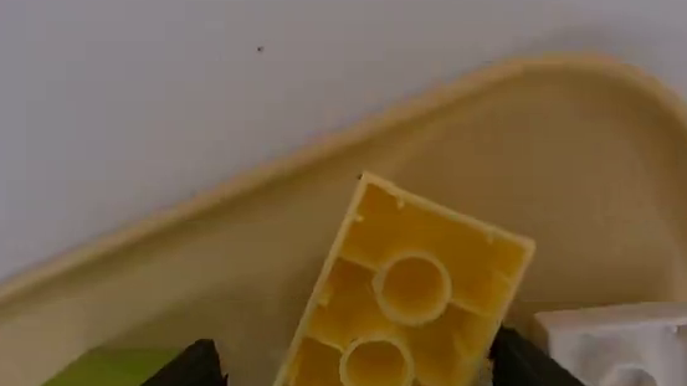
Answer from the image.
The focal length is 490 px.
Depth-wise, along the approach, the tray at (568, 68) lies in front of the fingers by 3.1 centimetres.
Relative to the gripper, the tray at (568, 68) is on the right.
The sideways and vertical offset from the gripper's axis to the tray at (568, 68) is 4.4 centimetres right and 5.0 centimetres up.
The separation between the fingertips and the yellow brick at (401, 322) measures 2.2 centimetres.
